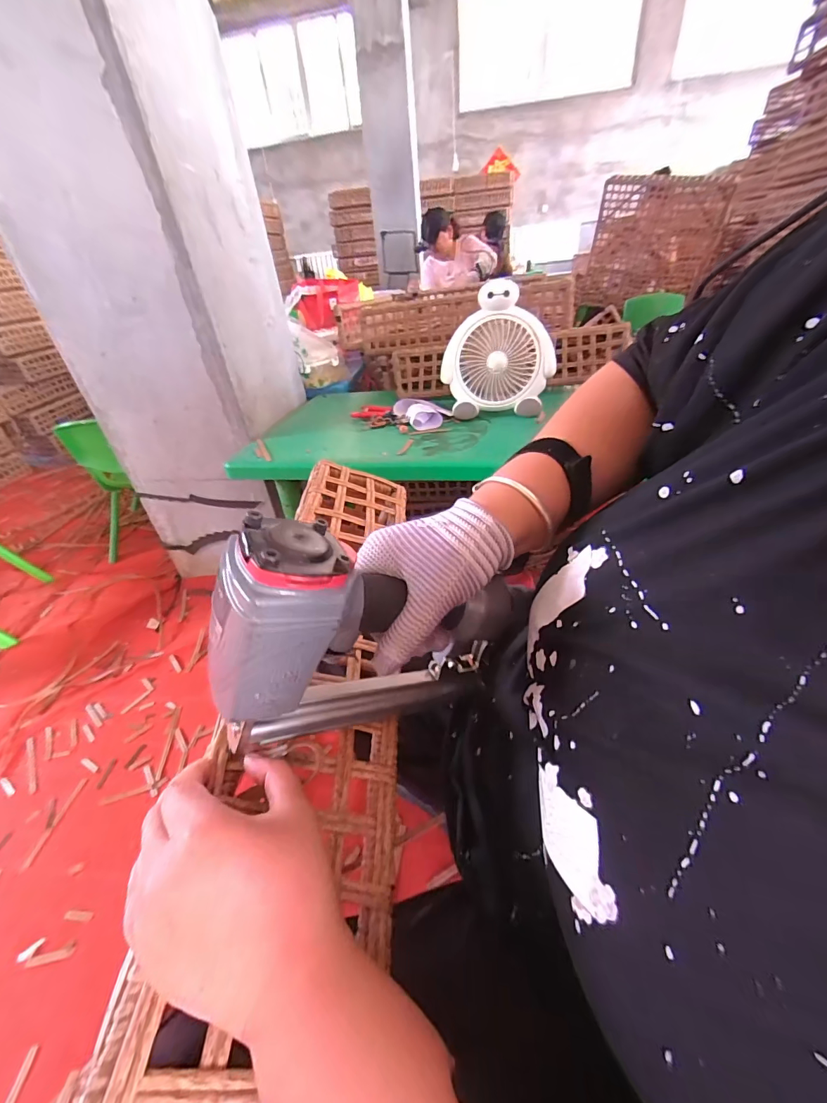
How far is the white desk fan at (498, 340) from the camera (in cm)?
95.7
